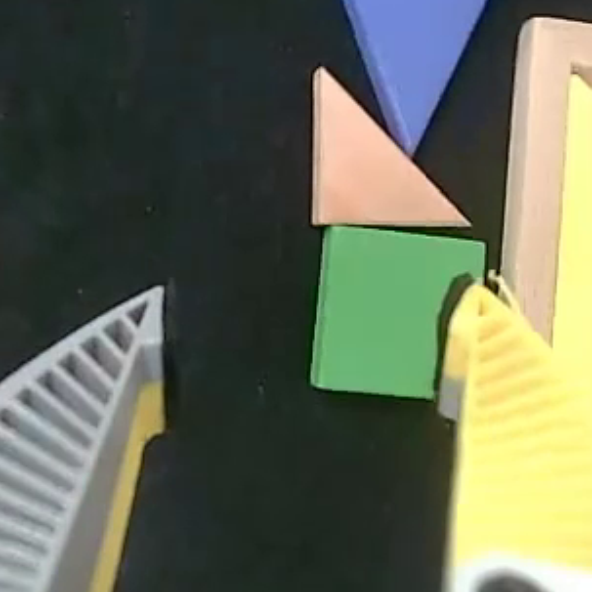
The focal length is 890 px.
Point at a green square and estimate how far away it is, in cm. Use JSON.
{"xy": [385, 309], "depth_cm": 19.1}
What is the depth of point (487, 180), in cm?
20.4
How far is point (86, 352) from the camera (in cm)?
11.4
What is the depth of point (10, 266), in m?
0.19
